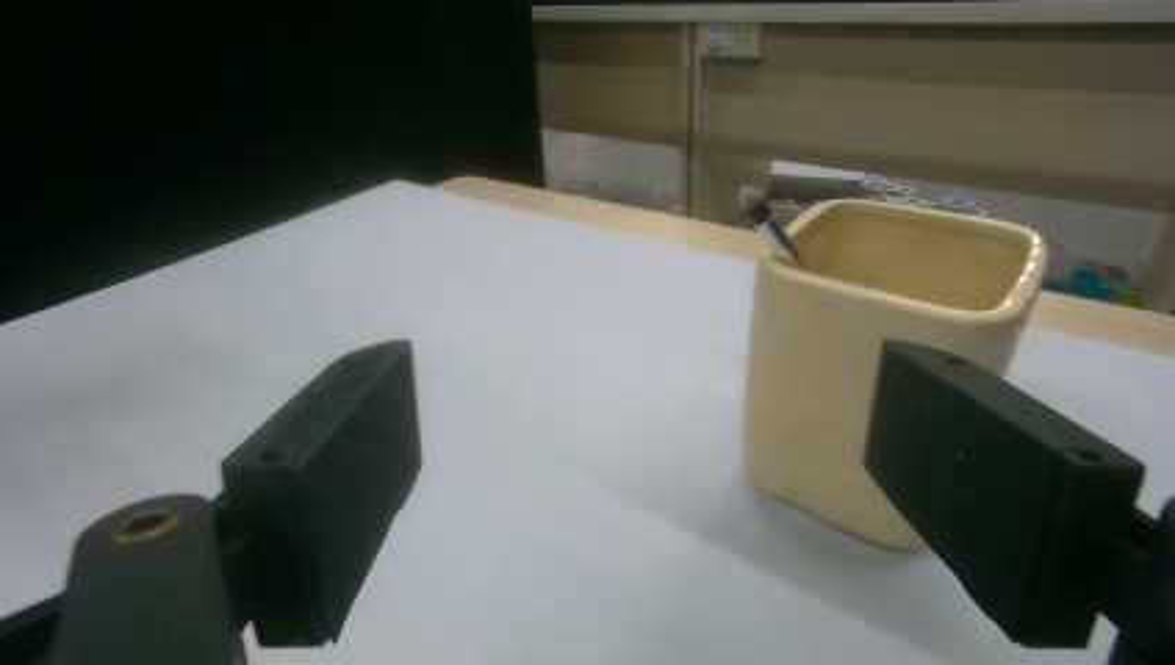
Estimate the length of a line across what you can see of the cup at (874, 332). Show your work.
True span ≈ 12.7 cm
Edge pixels: (802, 506), (924, 212)
Span in pixels = √((924 − 802)² + (506 − 212)²) = 318 px
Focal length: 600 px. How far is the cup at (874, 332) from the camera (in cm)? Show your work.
Distance from the camera = focal length × true span / span in pixels = 600 × 12.7 / 318 = 24.0 cm
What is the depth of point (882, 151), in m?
1.438
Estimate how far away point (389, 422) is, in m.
0.086
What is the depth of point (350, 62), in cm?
107.2
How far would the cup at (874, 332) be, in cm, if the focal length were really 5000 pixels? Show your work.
Distance from the camera = focal length × true span / span in pixels = 5000 × 12.7 / 318 = 199.7 cm
